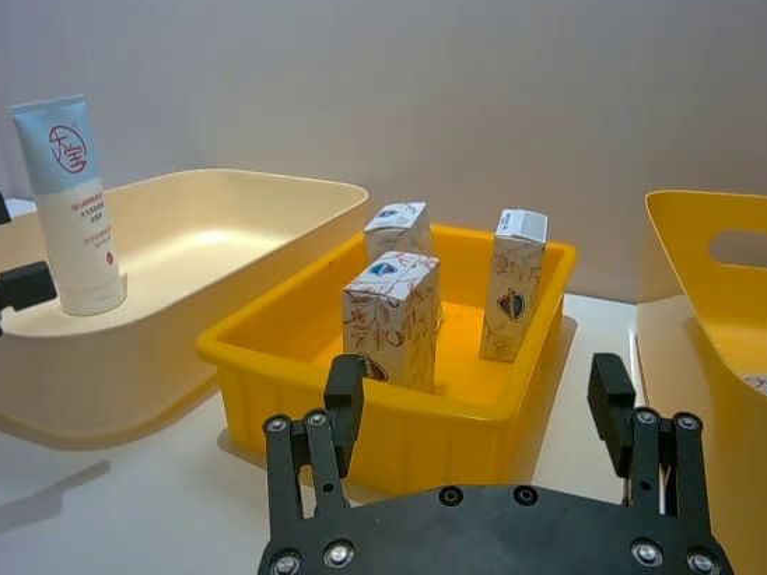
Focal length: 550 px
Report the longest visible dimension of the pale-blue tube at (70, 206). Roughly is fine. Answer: 18 centimetres
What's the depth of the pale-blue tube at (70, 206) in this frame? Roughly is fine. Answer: 43 centimetres
